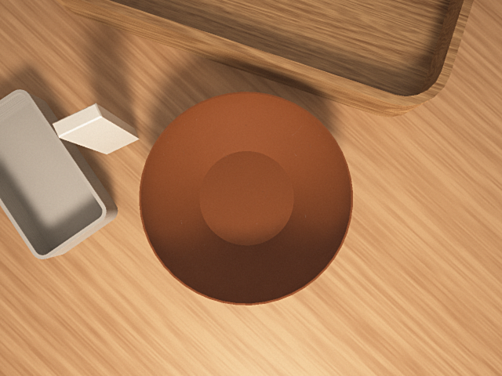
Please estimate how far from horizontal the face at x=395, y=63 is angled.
0°
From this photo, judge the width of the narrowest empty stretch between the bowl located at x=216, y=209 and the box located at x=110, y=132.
2.7 cm
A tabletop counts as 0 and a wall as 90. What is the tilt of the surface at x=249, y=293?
55°
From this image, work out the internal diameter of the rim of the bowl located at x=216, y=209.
14.2 cm
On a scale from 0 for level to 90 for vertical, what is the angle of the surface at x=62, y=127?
0°
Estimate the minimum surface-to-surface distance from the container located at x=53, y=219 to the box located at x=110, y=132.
1.7 cm
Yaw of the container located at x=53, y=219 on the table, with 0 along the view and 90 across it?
38°
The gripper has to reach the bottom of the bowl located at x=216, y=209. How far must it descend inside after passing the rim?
3.6 cm
